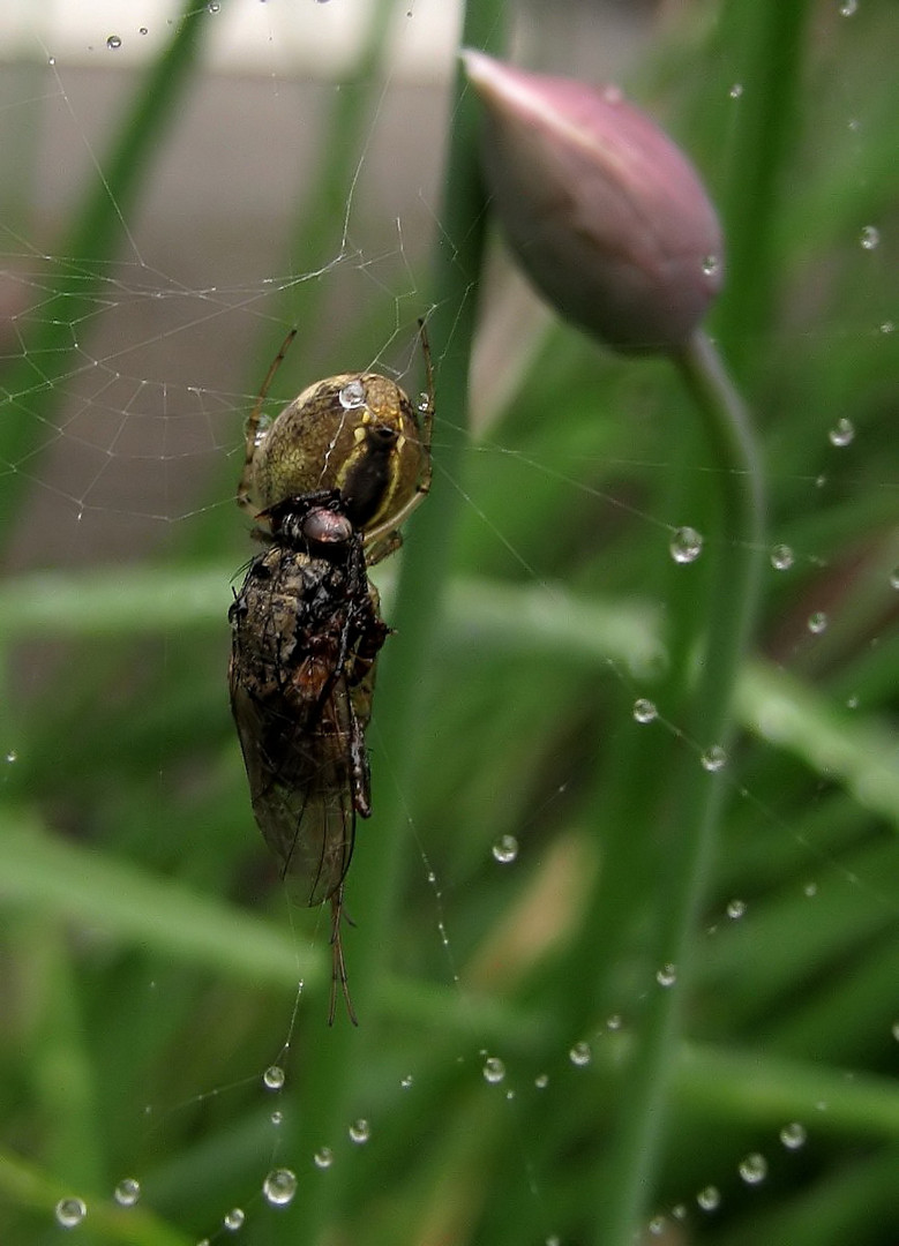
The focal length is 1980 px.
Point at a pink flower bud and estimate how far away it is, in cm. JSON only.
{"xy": [598, 205], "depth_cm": 5.5}
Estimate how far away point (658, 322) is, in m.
0.057
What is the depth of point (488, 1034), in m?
0.081
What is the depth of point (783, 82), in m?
0.064
